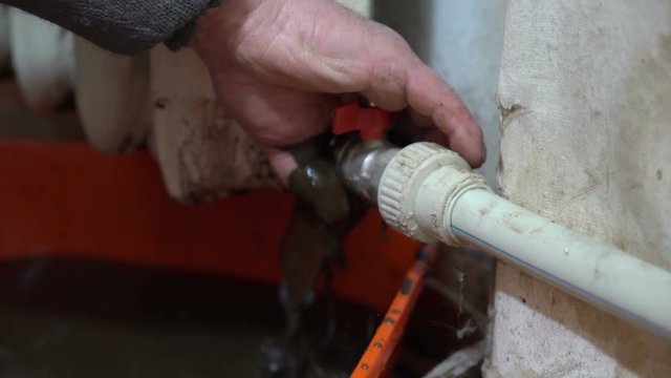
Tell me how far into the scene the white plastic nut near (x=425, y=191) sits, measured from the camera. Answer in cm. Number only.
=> 53.4
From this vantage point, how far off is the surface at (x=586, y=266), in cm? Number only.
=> 47.3
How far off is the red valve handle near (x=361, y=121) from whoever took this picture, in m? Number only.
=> 0.614
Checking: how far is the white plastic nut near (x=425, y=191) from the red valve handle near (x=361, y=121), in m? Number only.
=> 0.092
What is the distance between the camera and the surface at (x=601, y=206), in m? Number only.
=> 0.496
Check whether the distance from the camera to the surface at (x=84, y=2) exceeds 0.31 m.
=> yes
